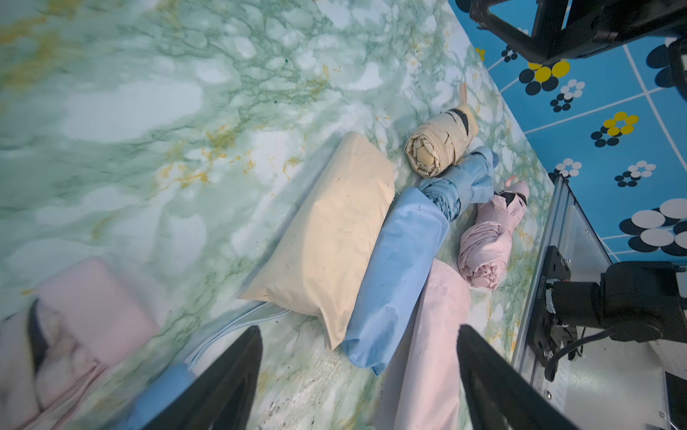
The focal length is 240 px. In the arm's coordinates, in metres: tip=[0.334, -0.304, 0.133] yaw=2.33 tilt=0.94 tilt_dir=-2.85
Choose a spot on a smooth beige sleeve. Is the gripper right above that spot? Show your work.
Smooth beige sleeve: at (308, 280)
Going straight down, the gripper lands at: (276, 314)
Gap right in the image: about 0.013 m
Gap up in the image: about 0.024 m
Image right, in the arm's axes = (cos(yaw), sin(yaw)) = (cos(2.33), sin(2.33)) = (-0.688, 0.725)
Image up, in the arm's axes = (-sin(yaw), cos(yaw)) = (-0.725, -0.688)
Move = gap right * image right + gap up * image up = 0.013 * (-0.688, 0.725) + 0.024 * (-0.725, -0.688) = (-0.026, -0.007) m
Goal = tip + move = (0.334, -0.304) + (-0.026, -0.007) = (0.308, -0.311) m
Length of the move = sqrt((-0.026)^2 + (-0.007)^2) = 0.027 m
Lined up (within 0.02 m)? 0.027 >= 0.02, so no
